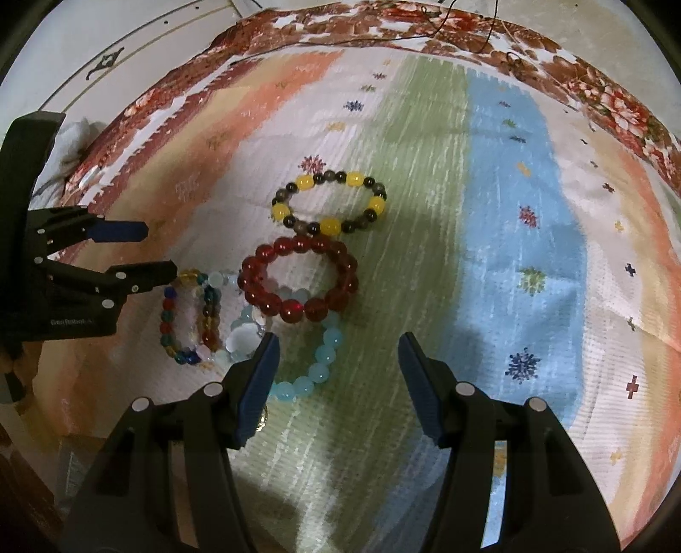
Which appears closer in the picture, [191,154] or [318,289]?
[318,289]

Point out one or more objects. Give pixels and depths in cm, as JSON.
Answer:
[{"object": "cloth", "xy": [430, 141], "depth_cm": 21.8}]

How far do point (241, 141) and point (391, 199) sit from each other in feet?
0.591

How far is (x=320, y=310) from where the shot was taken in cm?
14.4

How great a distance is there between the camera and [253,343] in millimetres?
143

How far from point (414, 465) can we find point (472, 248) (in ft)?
0.469

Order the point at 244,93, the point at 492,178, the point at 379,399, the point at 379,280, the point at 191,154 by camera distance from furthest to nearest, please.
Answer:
the point at 244,93 → the point at 191,154 → the point at 492,178 → the point at 379,280 → the point at 379,399

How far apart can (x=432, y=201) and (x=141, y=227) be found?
0.240m

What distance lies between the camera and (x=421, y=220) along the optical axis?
7.03 inches

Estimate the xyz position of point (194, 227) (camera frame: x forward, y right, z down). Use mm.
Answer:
(198, -126, -41)

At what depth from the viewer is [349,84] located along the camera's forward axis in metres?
0.286

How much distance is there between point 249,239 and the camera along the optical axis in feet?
0.609

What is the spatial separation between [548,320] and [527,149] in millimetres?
196

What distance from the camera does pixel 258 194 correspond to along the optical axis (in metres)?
0.205

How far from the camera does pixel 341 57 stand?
0.344 metres

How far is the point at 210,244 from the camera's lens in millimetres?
188

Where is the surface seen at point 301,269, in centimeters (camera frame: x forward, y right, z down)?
(17.0, -2.6, -0.4)

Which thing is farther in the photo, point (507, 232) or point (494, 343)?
point (507, 232)
